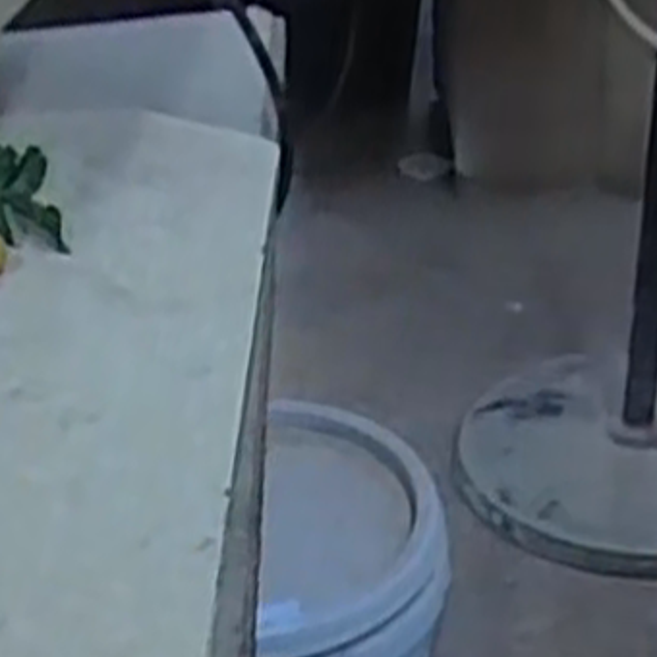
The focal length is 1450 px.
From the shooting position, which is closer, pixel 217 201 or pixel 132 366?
pixel 132 366

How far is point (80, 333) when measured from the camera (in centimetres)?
74.9

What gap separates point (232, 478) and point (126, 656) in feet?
0.401

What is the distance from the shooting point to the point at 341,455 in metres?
1.202

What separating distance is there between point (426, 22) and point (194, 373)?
1.449m

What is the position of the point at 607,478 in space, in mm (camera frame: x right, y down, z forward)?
(311, 168, 1642)

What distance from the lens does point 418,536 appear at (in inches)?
42.18

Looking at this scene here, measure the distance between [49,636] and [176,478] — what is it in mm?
104

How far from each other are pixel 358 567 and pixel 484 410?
61.7 cm

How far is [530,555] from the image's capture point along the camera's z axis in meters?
1.576

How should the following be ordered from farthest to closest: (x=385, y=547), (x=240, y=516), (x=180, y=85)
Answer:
(x=385, y=547), (x=180, y=85), (x=240, y=516)

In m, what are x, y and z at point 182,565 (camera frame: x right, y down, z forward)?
(-0.060, 0.098, 0.593)

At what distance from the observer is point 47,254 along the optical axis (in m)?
0.820

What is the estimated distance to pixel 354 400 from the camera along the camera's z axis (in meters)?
1.909

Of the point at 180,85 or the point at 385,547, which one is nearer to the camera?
the point at 180,85

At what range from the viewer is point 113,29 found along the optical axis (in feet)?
3.569

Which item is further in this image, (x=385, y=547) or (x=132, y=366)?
(x=385, y=547)

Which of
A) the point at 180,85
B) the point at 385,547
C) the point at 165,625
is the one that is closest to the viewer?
the point at 165,625

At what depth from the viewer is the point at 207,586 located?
588 mm

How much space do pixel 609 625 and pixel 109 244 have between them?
864 millimetres

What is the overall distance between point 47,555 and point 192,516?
64mm

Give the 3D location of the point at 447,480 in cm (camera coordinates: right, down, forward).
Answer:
(13.8, 17.7, 170.0)

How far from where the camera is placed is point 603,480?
1.646 meters
